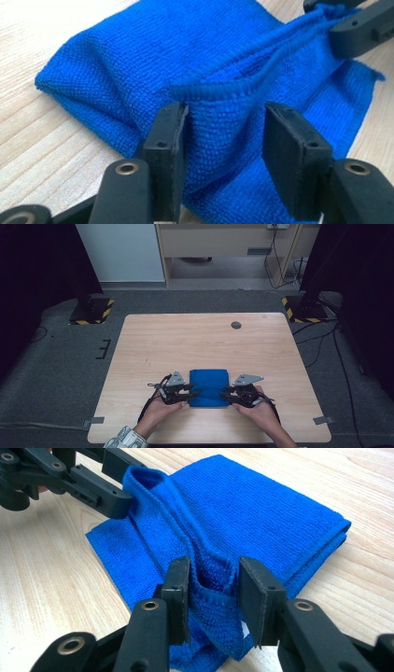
From the camera's point of view, is the point at x=225, y=131 more than 190 mm away? Write 1 for yes and 0 for no. Answer: 0
Estimate the distance between the camera and the point at x=303, y=208. Answer in a sentence. Answer: The camera is 75 mm from the point at x=303, y=208.
Can you estimate how far the cloth @ x=182, y=47 is from the point at x=328, y=214? Tell me briefly. Answer: About 108 mm, straight-line.
For the cloth @ x=182, y=47 and the point at x=209, y=92, which is farther from the camera? Answer in a sentence. Answer: The cloth @ x=182, y=47 is the farther one.
Does the point at x=301, y=200 or the point at x=257, y=123 sit farther from the camera? Answer in a sentence. Answer: The more distant is the point at x=257, y=123.
Need depth of the point at x=261, y=122 from the camera. Tell me briefly. Answer: 115 mm from the camera.
Next, the distance between the point at x=225, y=131 and the point at x=209, y=92. Tell me briefly. Answer: Best guess: 14 mm.
please estimate depth for the point at x=328, y=214
Answer in a sentence. Answer: I'd estimate 68 mm.
